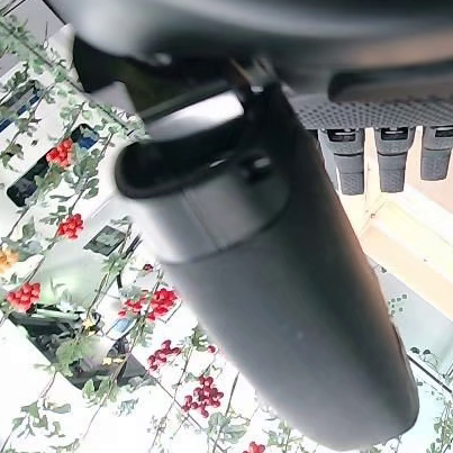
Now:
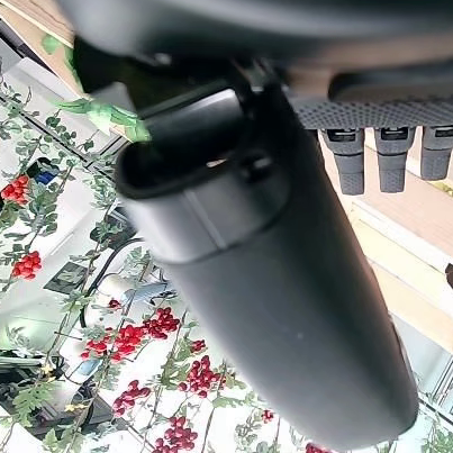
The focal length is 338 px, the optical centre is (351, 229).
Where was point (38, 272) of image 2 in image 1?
[80, 233]
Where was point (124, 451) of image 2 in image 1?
[151, 405]
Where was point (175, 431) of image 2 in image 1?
[204, 389]
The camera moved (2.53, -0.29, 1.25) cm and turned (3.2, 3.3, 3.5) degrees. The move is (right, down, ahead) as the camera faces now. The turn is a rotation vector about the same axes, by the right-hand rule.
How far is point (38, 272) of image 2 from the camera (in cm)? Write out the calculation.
In image 1: (80, 233)
Lens distortion: small
Without the rotation = (80, 233) rotated by (-3.2, -3.3, -3.5) degrees = (47, 271)
Shift in x = 47 − 38 = 9 px, too small to triangulate
Depth ≈ 114.7 cm
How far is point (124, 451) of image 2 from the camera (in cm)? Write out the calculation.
In image 1: (151, 405)
Lens distortion: small
Without the rotation = (151, 405) rotated by (-3.2, -3.3, -3.5) degrees = (129, 450)
Shift in x = 129 − 124 = 5 px, too small to triangulate
Depth ≈ 98.4 cm
